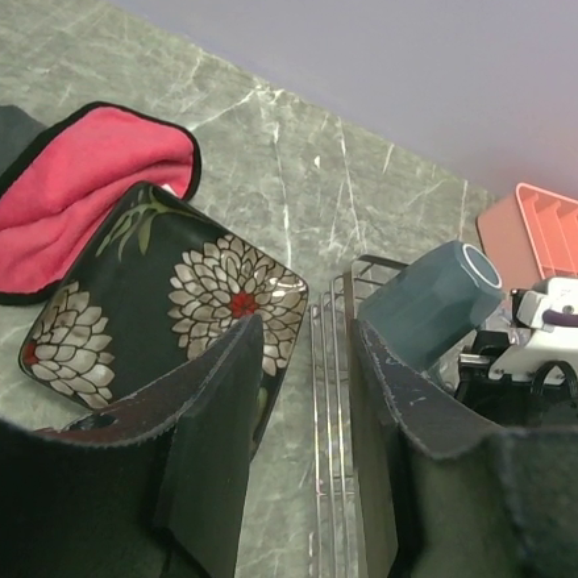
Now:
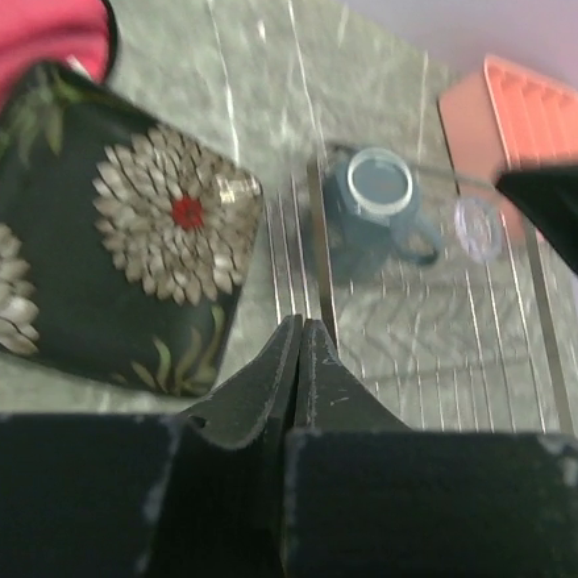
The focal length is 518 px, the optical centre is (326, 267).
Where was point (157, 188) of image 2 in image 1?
[220, 286]
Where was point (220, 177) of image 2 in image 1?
[273, 278]
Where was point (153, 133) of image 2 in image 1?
[221, 242]
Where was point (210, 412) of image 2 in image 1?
on the gripper
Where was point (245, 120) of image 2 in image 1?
[298, 232]
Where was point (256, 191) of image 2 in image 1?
[302, 291]
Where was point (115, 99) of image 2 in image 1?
[193, 212]
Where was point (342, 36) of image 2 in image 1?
[388, 165]
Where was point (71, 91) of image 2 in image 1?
[160, 205]
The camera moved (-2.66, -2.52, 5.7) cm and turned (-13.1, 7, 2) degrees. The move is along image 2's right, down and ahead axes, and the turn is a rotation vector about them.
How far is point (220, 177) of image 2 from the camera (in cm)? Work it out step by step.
In image 1: (273, 278)
Lens distortion: small
With the camera's turn undone = (273, 278) rotated by (13.1, -7, -2) degrees = (204, 160)
Parallax in y = 160 - 177 = -17 px
Pixels from centre = 160 - 267 = -107 px
Depth = (focal length · move down - pixels from centre · move ahead) / parallax = (518 · (-2.52) - (-107) · 5.7) / (-17) = (-1305.36 - (-609.9)) / (-17) = -695.46 / (-17) = 40.9 cm
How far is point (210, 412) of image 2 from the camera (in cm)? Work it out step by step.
In image 1: it moves with the camera, so can't triangulate
Estimated depth ≈ 8.1 cm
